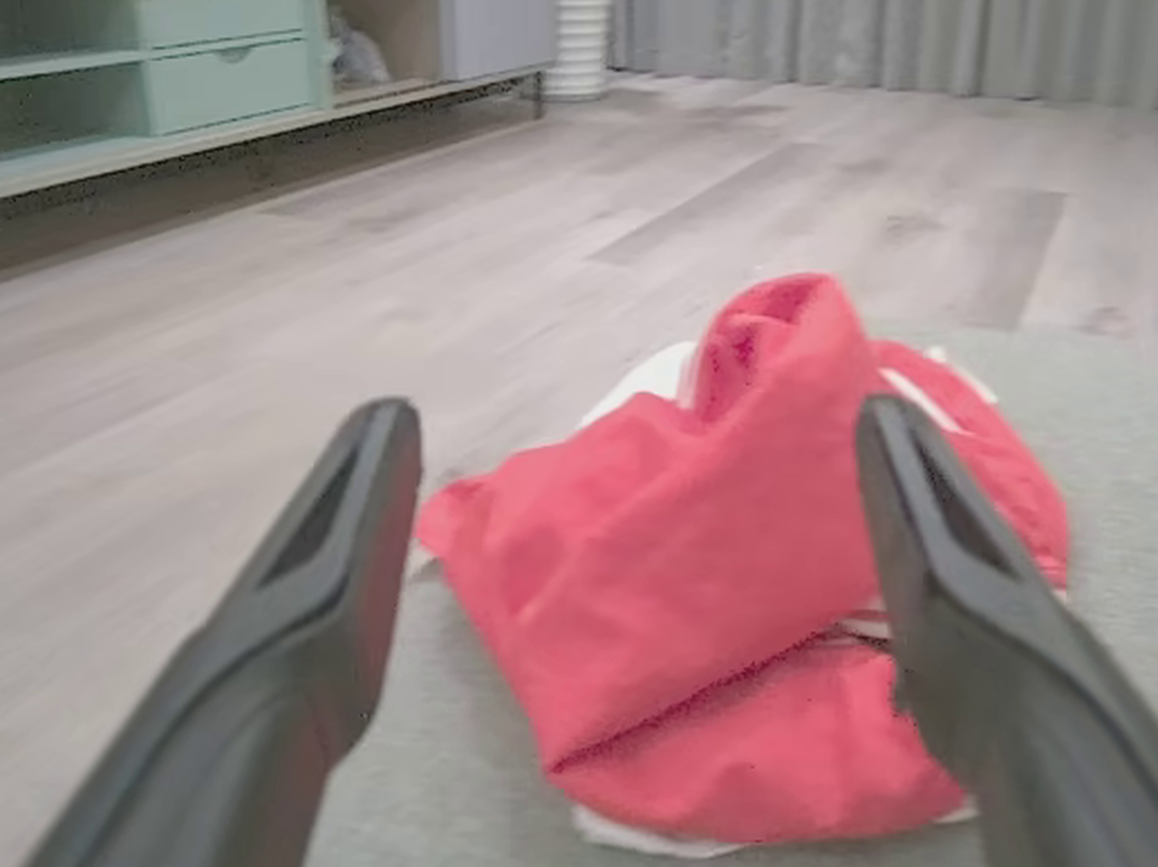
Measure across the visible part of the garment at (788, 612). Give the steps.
Physical size ≈ 12.9 cm
Opposite edges: (645, 395), (926, 821)
Apparent size = √((926 − 645)² + (821 − 395)²) = 510 px
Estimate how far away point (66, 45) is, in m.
1.946
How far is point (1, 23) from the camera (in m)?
1.968
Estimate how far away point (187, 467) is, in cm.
117.5
